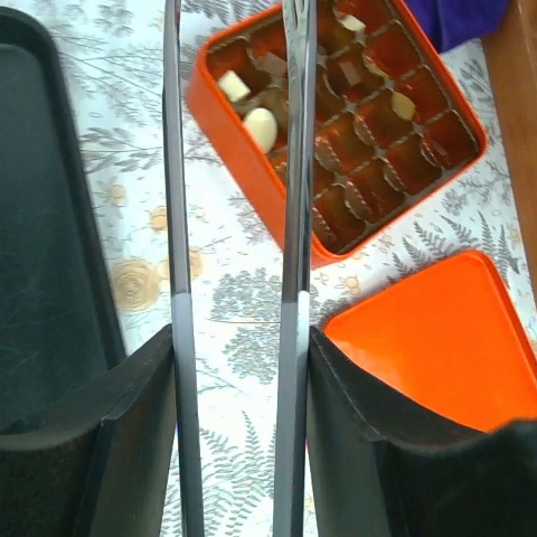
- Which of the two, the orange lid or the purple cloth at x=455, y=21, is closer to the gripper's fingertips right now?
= orange lid
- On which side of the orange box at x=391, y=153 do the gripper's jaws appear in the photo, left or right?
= left
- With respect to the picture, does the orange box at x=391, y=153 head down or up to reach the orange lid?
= down
